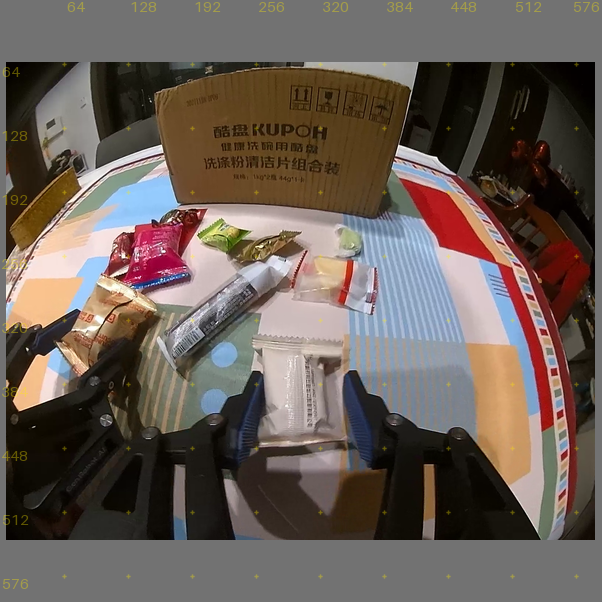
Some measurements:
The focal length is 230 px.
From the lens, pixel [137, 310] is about 12cm away.
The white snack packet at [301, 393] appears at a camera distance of 10cm.
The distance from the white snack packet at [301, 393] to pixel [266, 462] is 5cm.
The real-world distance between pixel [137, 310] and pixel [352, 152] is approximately 21cm.
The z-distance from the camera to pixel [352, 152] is 16cm.
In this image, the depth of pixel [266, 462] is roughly 10cm.
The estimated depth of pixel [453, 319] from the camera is 16cm.
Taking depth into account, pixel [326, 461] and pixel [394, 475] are 7cm apart.
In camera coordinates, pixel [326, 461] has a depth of 10cm.
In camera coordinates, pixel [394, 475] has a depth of 5cm.
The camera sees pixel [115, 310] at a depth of 11cm.
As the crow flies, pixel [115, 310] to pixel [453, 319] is 25cm.
